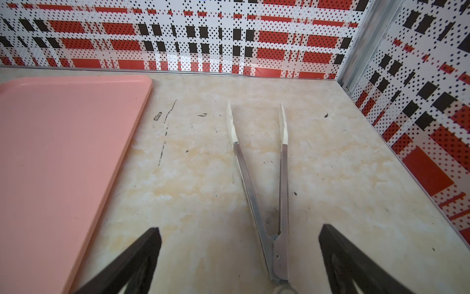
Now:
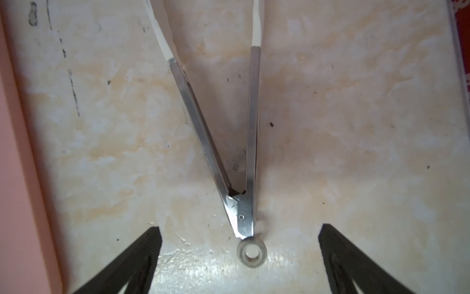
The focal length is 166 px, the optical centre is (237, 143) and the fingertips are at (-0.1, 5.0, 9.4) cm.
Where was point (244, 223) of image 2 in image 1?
[280, 264]
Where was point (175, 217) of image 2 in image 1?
[208, 261]
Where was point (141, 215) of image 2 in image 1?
[177, 252]
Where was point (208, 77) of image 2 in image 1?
[251, 159]
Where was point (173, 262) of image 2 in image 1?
out of view
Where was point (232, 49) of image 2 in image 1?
[267, 148]
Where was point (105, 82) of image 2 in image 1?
[184, 151]
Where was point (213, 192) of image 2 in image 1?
[247, 239]
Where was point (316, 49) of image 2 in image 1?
[319, 156]
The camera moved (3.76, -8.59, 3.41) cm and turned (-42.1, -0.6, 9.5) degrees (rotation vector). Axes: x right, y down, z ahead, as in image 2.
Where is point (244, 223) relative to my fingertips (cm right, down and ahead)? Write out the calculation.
Match in image 1: (280, 264)
Lens distortion: small
With the camera's turn undone = (280, 264) rotated by (42.1, 0.6, -9.5) degrees = (281, 119)
Parallax in y = 119 - 223 = -104 px
Pixels from centre = 119 - 143 = -24 px
Depth = (focal length * move down - pixels from centre * move ahead) / parallax = (166 * (-8.59) - (-24) * 3.41) / (-104) = (-1425.94 - (-81.84)) / (-104) = -1344.1 / (-104) = 12.9 cm
Right of the camera ≈ 0.5 cm
Down from the camera ≈ 5.9 cm
Offset = (right, down, depth) - fingertips = (0.5, 5.9, 12.9) - (-0.1, 5.0, 9.4) = (0.6, 0.9, 3.5) cm
If I closed now, would that point be between the fingertips? no
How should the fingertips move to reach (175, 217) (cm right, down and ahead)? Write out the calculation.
Match in image 1: (208, 261)
Lens distortion: small
With the camera's turn undone = (208, 261) rotated by (42.1, 0.6, -9.5) degrees = (222, 126)
Parallax in y = 126 - 217 = -91 px
Pixels from centre = 126 - 143 = -17 px
Depth = (focal length * move down - pixels from centre * move ahead) / parallax = (166 * (-8.59) - (-17) * 3.41) / (-91) = (-1425.94 - (-57.97)) / (-91) = -1367.97 / (-91) = 15.0 cm
Right of the camera ≈ -5.7 cm
Down from the camera ≈ 6.3 cm
Offset = (right, down, depth) - fingertips = (-5.7, 6.3, 15.0) - (-0.1, 5.0, 9.4) = (-5.6, 1.3, 5.6) cm
If I closed now, would that point be between the fingertips? no
